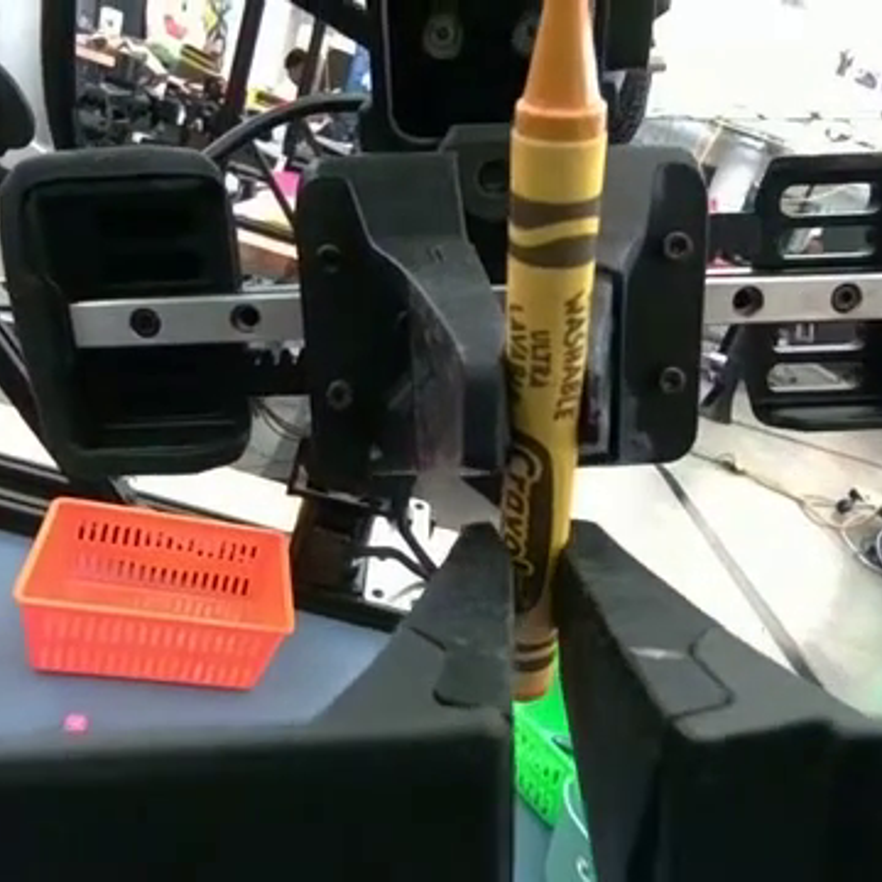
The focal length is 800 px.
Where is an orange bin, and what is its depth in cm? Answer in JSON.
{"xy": [153, 591], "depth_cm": 53.8}
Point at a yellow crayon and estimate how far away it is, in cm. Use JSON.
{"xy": [562, 113], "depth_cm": 7.7}
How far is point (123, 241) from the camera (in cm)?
16.2
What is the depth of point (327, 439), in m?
0.150
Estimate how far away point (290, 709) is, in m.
0.484
